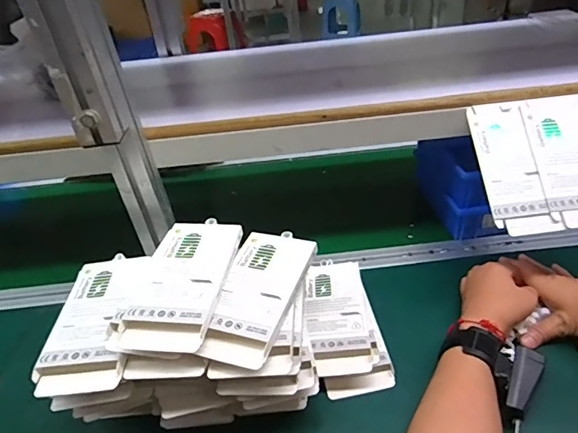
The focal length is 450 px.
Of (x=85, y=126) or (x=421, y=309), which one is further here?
(x=421, y=309)

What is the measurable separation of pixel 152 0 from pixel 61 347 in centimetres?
57.1

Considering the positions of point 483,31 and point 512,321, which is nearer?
point 512,321

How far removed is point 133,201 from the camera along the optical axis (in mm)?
556

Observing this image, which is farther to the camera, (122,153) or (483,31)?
(483,31)

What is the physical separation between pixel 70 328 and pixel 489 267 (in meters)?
0.453

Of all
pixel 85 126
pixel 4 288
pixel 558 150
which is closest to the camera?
pixel 85 126

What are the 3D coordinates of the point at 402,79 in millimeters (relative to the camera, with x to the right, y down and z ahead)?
(197, -237, 774)

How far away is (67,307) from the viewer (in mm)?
467

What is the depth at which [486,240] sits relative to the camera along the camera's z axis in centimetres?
65.6

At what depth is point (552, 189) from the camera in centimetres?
49.7

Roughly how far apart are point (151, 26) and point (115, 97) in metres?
0.356

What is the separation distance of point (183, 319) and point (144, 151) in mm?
226

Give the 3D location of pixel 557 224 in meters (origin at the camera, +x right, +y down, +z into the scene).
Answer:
(0.296, 0.009, 0.485)

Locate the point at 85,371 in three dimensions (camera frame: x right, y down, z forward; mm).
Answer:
(-182, 139, 411)

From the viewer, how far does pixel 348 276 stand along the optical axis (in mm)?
566

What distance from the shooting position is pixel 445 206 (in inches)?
26.19

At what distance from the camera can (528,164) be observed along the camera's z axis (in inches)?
20.14

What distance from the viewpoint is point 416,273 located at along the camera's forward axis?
1.975ft

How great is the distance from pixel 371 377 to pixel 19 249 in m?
0.731

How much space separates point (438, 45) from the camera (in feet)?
2.424

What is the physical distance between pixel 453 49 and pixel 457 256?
343 mm

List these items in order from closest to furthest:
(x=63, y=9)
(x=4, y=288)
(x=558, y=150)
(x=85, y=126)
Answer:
(x=63, y=9) → (x=85, y=126) → (x=558, y=150) → (x=4, y=288)
